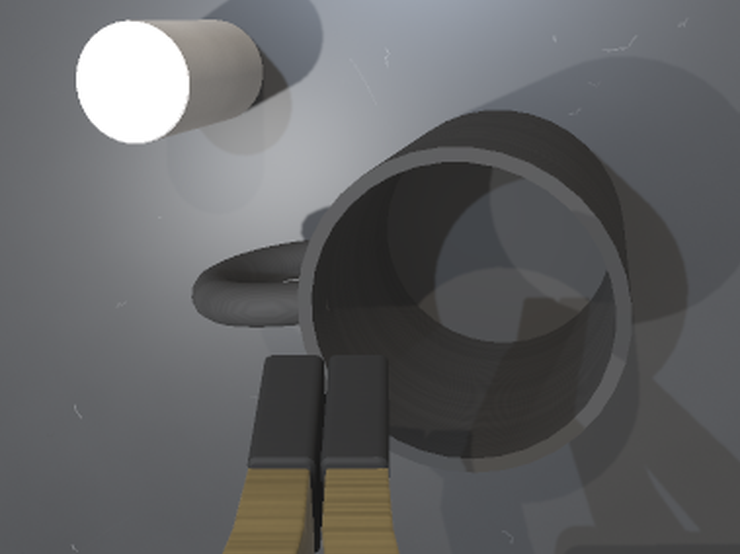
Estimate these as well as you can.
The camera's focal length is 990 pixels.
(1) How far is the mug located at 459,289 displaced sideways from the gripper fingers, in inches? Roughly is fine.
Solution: 1 right
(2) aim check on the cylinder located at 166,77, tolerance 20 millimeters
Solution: No
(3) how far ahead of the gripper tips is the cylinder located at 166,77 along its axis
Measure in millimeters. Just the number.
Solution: 103
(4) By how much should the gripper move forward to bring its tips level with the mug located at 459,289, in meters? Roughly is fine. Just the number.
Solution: 0.11
